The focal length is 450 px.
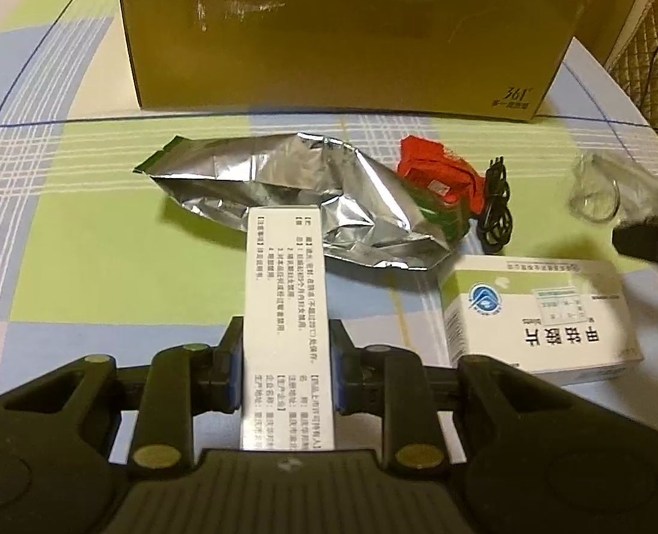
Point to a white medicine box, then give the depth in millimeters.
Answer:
[539,319], 225 millimeters

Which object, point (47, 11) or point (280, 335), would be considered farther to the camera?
point (47, 11)

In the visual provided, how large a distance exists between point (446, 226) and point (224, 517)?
8.14 inches

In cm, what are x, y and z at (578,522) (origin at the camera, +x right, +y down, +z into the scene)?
(3.3, 3.4, 4.5)

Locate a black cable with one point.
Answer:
[497,204]

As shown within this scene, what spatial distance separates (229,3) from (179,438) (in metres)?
0.265

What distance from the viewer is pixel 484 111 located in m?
0.350

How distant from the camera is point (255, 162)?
235mm

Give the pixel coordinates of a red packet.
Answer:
[443,180]

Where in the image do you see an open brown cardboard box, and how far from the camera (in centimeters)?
(347, 30), 27.1 centimeters

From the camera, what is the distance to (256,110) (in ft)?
1.066

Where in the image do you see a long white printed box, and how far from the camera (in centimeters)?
(283, 294), 13.9 centimeters

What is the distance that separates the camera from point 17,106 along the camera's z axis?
29.4cm

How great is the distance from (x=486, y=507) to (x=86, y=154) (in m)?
0.317

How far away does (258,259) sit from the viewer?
0.145m

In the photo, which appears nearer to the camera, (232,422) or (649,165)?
(232,422)

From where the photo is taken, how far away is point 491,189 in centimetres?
29.0

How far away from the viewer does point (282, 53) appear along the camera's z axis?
28.3cm

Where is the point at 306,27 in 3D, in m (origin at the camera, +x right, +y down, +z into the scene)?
(-0.013, -0.157, 0.266)

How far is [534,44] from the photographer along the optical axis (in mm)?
291

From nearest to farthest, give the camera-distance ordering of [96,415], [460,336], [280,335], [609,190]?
[96,415] → [280,335] → [609,190] → [460,336]

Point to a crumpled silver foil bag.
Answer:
[298,198]

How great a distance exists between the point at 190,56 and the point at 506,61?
0.781ft
